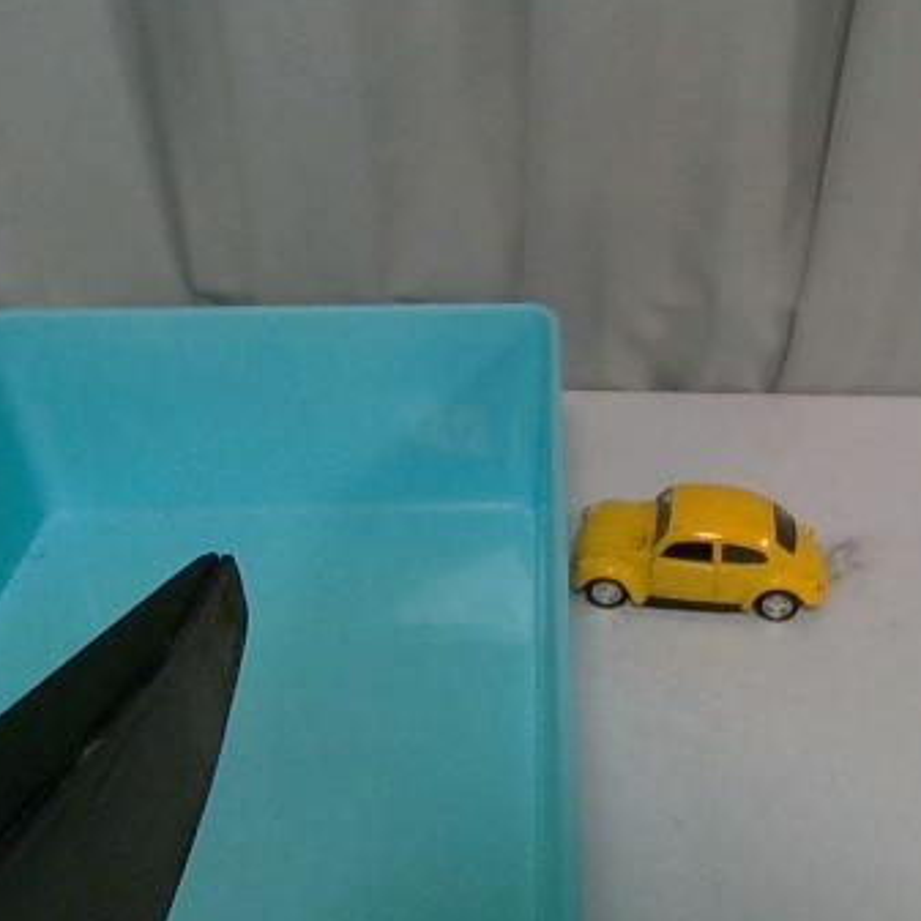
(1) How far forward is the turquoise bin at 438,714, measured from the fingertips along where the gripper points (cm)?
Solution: About 19.8 centimetres.
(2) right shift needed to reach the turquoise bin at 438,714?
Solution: No.
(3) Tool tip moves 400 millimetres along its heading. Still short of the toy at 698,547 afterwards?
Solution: No.
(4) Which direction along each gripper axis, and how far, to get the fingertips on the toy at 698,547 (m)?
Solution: 0.043 metres to the right / 0.220 metres down / 0.253 metres forward.
